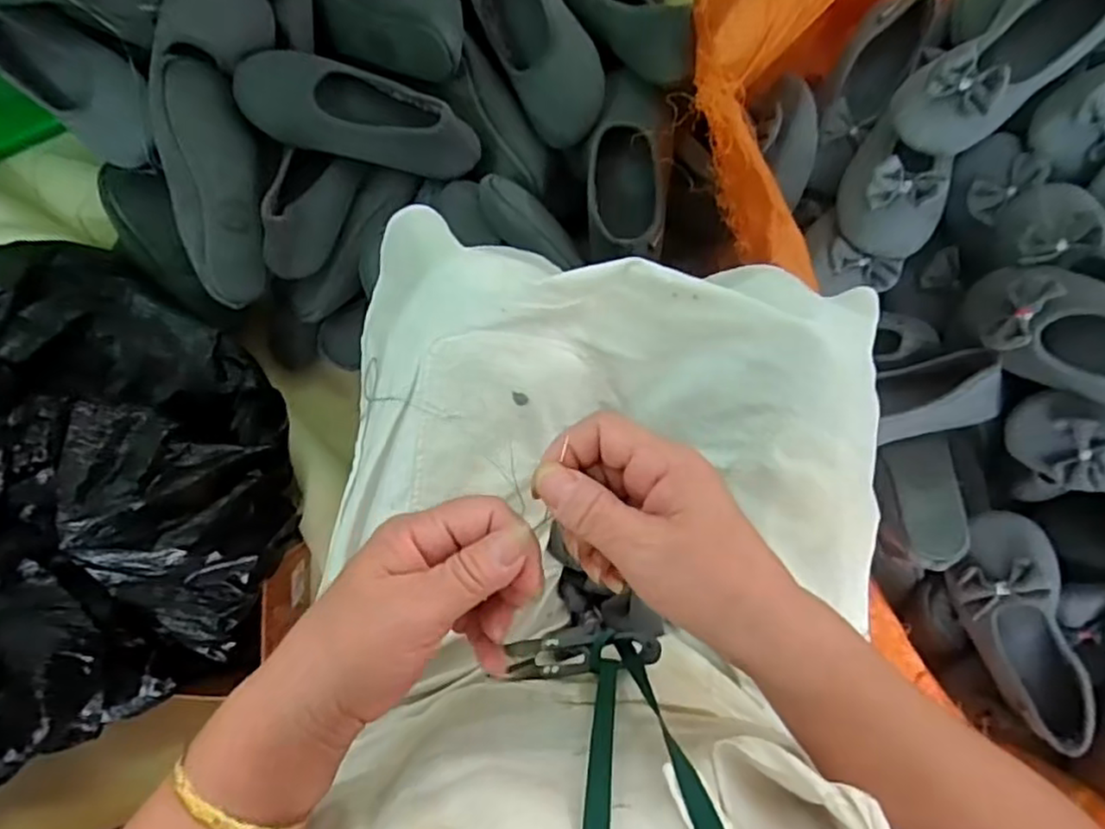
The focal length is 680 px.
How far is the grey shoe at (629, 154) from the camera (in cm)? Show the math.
Opposite edges: (627, 70), (619, 258)
Real size across the line of sight: about 19.2 cm
Size in pixels = sqrt((627 - 619)^2 + (258 - 70)^2) = 188 px
Distance = focal length * real size / size in pixels = 680 * 19.2 / 188 = 69.4 cm
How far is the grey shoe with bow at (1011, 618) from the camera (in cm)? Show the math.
Opposite edges: (994, 510), (1065, 756)
Real size across the line of sight: about 24.8 cm
Size in pixels = sqrt((1065 - 994)^2 + (756 - 510)^2) = 256 px
Distance = focal length * real size / size in pixels = 680 * 24.8 / 256 = 65.9 cm
